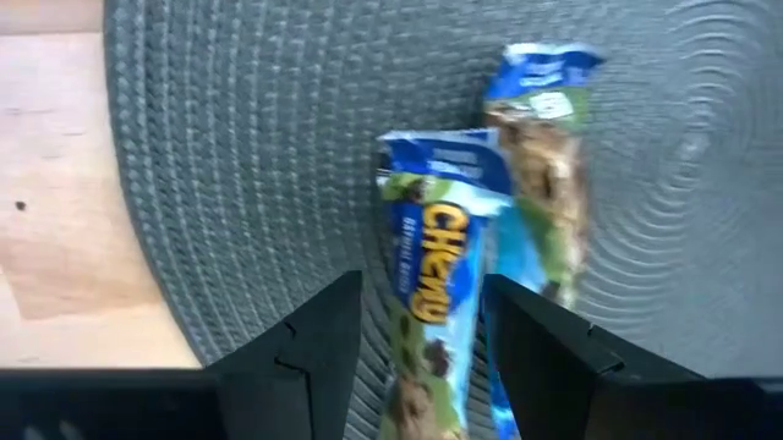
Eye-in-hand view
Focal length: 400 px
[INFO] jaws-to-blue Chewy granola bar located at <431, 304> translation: 0 millimetres to the left; 3 millimetres down; 2 millimetres back
